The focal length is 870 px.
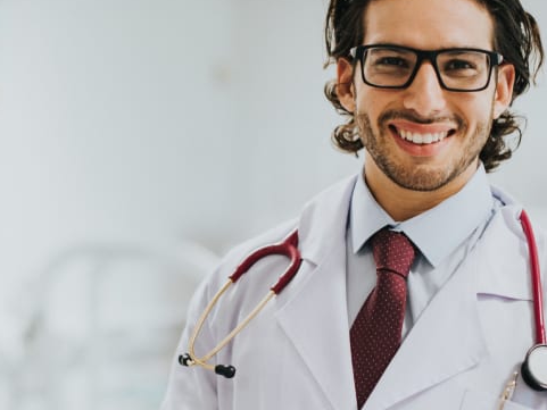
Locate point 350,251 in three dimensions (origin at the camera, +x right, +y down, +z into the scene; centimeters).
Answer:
(10, 6, 110)

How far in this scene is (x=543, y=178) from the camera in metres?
3.96

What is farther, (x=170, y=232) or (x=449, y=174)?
(x=170, y=232)

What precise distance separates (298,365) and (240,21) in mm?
2400

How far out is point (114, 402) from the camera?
7.83ft

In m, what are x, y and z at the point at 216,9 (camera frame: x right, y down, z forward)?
(-0.21, -0.72, 3.20)

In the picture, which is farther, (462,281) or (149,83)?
(149,83)

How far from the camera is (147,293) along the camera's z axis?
2899 mm

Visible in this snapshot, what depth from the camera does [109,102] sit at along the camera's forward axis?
115 inches

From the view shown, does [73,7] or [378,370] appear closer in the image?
[378,370]

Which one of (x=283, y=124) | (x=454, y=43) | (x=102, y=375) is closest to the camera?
(x=454, y=43)

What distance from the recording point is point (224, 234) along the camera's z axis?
2.83 meters

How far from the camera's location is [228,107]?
3.11 metres

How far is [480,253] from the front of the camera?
1.02 m

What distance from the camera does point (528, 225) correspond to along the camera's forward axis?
102cm

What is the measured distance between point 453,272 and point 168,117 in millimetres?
2104

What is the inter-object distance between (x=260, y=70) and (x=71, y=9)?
2.24ft

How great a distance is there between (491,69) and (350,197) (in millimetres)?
262

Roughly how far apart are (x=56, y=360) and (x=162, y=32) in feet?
4.47

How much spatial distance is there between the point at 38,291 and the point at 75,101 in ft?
2.38

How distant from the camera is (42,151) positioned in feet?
8.77

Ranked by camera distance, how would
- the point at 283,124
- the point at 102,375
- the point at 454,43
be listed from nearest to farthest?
the point at 454,43 < the point at 102,375 < the point at 283,124

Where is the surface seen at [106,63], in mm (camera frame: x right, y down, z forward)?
(-572, -487, 3014)
